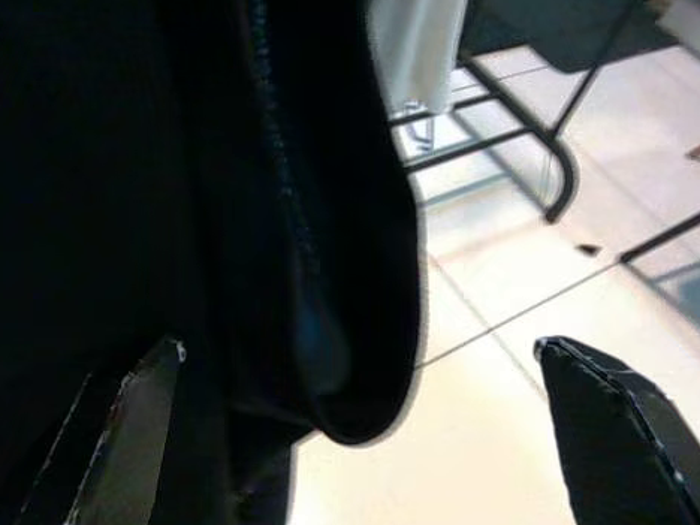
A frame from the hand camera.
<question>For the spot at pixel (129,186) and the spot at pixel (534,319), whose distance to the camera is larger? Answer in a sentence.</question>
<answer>It's the spot at pixel (534,319).</answer>
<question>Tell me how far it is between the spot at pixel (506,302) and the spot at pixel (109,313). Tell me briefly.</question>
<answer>Approximately 931 millimeters.</answer>
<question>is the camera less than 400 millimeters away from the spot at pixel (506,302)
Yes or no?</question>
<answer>no</answer>
